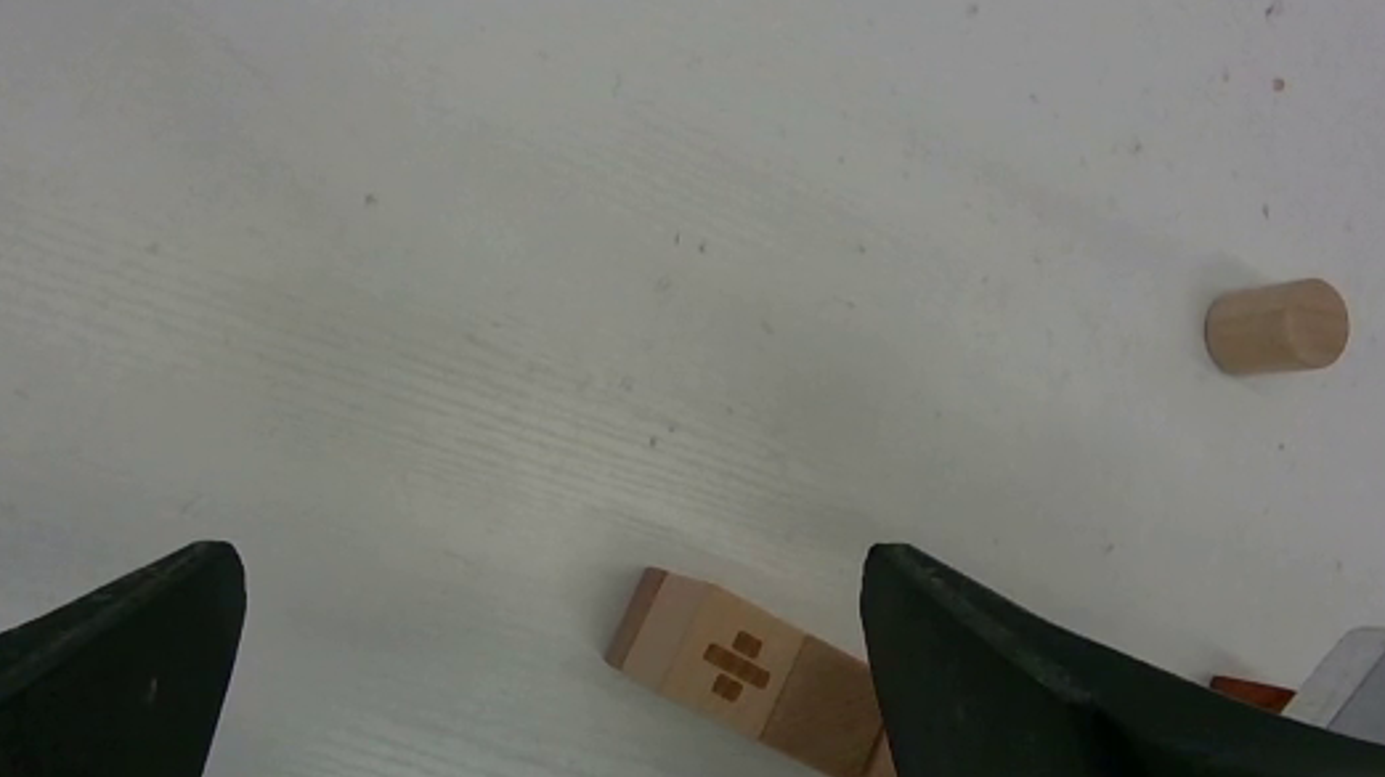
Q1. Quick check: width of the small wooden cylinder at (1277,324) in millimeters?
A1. 29 mm

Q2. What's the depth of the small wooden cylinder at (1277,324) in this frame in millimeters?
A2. 333 mm

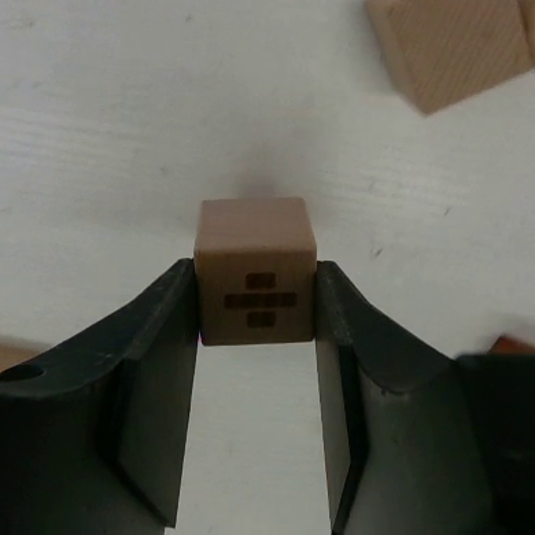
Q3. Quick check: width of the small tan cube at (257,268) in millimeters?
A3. 29 mm

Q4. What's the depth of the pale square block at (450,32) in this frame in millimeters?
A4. 130 mm

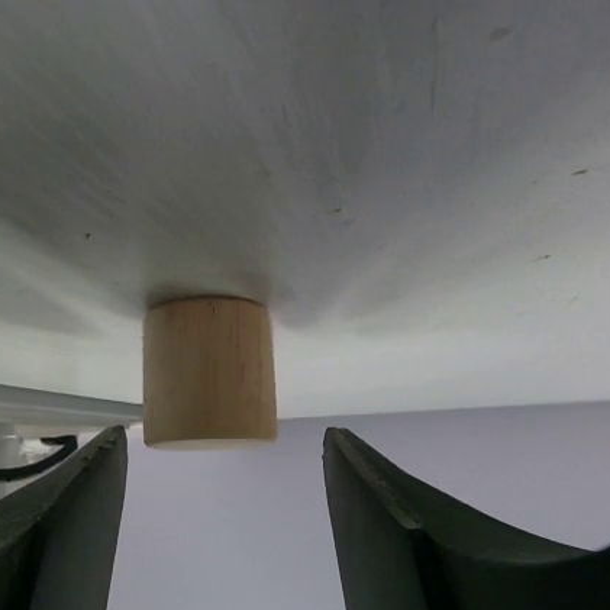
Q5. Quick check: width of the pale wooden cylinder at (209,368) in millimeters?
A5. 28 mm

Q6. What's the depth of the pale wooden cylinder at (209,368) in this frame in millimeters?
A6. 113 mm

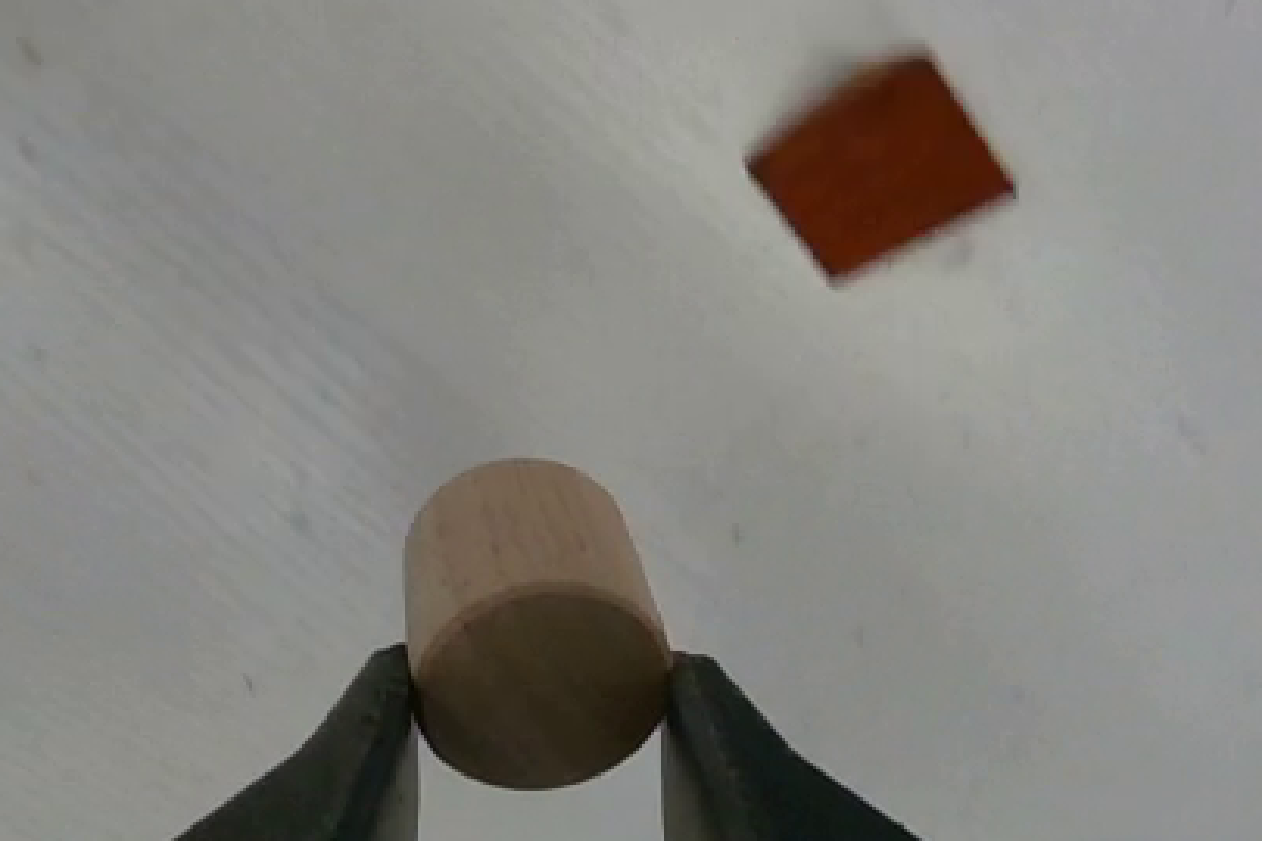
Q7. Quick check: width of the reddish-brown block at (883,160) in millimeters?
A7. 37 mm

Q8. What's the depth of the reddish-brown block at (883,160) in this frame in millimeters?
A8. 205 mm

